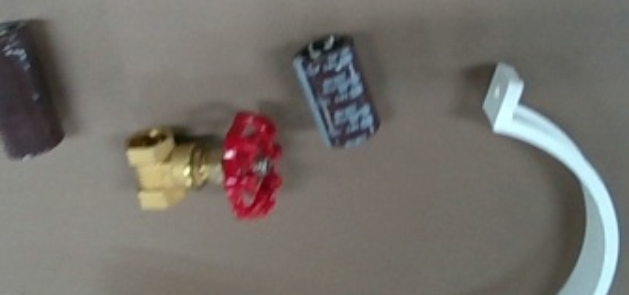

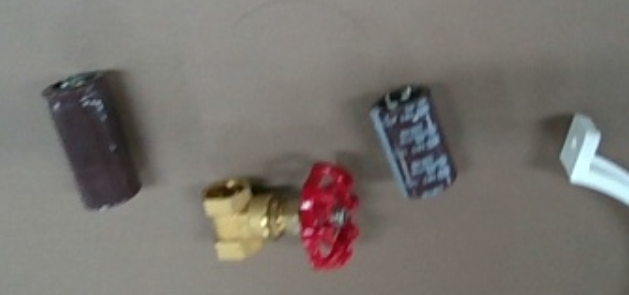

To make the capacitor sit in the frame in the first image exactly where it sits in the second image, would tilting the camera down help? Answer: no
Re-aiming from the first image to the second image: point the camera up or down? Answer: up
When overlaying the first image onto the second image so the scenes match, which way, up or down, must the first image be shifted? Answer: down
